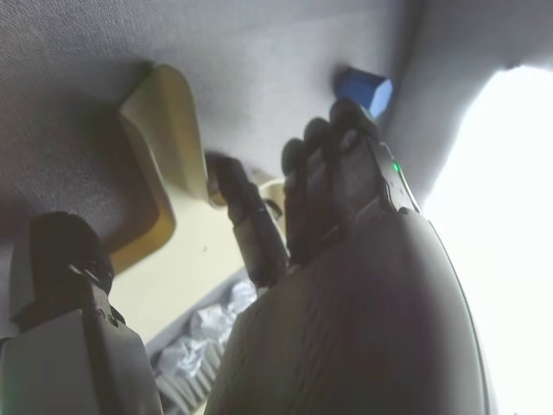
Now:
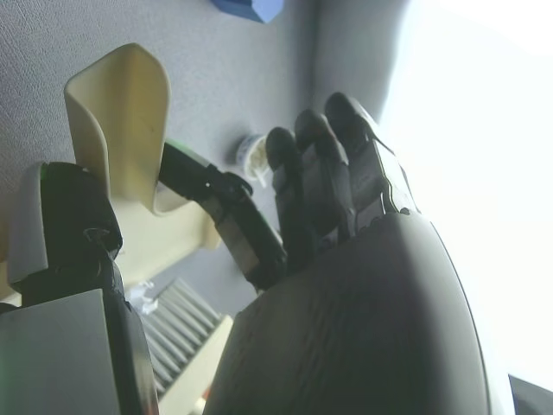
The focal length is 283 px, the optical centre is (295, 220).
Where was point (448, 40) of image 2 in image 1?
[502, 130]
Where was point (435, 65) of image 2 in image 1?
[490, 146]
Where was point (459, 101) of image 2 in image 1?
[507, 176]
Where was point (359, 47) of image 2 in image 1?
[428, 126]
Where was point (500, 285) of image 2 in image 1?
[534, 340]
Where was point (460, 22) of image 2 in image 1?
[513, 119]
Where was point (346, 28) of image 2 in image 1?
[419, 111]
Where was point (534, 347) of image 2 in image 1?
out of view
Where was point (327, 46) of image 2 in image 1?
[400, 121]
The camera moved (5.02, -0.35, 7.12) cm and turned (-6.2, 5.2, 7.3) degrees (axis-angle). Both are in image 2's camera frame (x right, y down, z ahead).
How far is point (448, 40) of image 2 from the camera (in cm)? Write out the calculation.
Same point in image 1: (502, 130)
Lens distortion: small
Corrected for the turn = (502, 130) rotated by (6.2, -5.2, -7.3) degrees = (459, 77)
Disparity in y = 77 - 40 = 37 px
Pixels from centre = 77 - 220 = -143 px
Depth = (focal length * move down - pixels from centre * move ahead) / disparity = (283 * (-0.35) - (-143) * 7.12) / 37 = (-99.05 - (-1018.16)) / 37 = 919.11 / 37 = 24.8 cm
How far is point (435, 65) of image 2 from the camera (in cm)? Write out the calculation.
Same point in image 1: (490, 146)
Lens distortion: small
Corrected for the turn = (490, 146) rotated by (6.2, -5.2, -7.3) degrees = (448, 95)
Disparity in y = 95 - 65 = 30 px
Pixels from centre = 95 - 220 = -125 px
Depth = (focal length * move down - pixels from centre * move ahead) / disparity = (283 * (-0.35) - (-125) * 7.12) / 30 = (-99.05 - (-890)) / 30 = 790.95 / 30 = 26.4 cm
